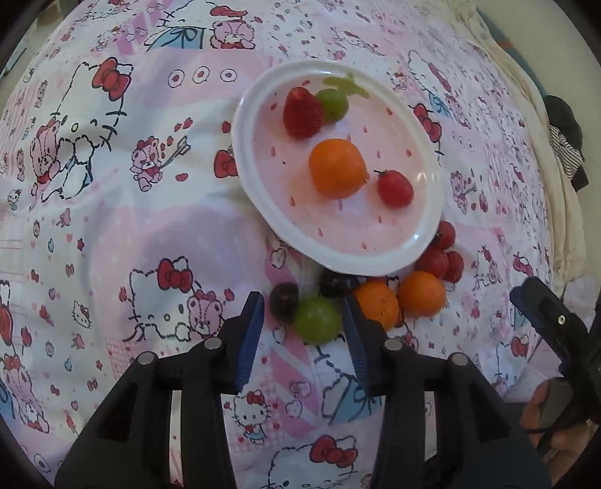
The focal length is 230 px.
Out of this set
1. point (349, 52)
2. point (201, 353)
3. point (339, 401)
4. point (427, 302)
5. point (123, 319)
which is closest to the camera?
point (201, 353)

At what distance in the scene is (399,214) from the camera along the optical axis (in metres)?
0.200

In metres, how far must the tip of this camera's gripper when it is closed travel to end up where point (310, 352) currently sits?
0.044

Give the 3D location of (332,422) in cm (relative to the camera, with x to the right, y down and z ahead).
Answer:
(2.2, 13.1, 12.9)

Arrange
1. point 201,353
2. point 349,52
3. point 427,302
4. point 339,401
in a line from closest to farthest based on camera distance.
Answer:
1. point 201,353
2. point 339,401
3. point 427,302
4. point 349,52

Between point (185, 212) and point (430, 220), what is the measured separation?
0.653ft

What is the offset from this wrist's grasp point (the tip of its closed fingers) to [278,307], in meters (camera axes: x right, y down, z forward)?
(-0.015, 0.006, 0.010)

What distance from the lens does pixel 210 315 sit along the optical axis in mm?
131

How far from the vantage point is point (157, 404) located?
4.9 cm

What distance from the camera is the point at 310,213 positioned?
171 millimetres

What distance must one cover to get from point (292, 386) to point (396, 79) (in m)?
0.325

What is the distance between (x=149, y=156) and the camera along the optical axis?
0.132m

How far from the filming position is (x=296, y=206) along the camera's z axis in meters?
0.167

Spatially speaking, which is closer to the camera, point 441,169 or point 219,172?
point 219,172

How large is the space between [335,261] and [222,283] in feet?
0.244

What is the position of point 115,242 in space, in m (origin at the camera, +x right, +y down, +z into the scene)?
(-0.112, 0.001, 0.105)

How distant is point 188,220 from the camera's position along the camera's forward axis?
0.414 feet

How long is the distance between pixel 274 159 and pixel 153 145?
0.310ft

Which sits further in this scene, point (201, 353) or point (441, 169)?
point (441, 169)

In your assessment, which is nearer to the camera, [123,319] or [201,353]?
[201,353]

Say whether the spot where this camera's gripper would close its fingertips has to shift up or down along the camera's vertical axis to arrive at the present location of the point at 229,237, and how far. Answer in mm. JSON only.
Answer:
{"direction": "up", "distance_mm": 37}

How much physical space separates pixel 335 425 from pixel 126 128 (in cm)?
26.9

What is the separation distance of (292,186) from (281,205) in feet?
0.069

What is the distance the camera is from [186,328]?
12.3 cm

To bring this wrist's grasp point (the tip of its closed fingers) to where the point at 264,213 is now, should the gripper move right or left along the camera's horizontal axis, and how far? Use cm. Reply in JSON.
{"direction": "left", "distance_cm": 2.2}

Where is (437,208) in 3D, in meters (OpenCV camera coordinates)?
(0.130, -0.032, 0.194)

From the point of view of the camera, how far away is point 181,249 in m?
0.124
